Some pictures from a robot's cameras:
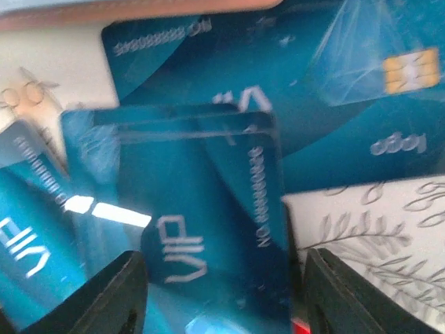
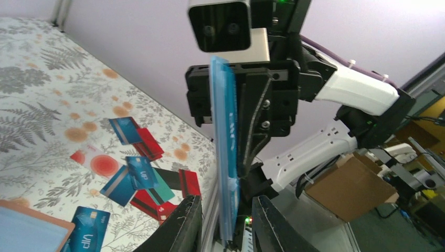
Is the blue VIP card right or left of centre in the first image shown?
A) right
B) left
A)
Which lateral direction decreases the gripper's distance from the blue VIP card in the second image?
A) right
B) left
B)
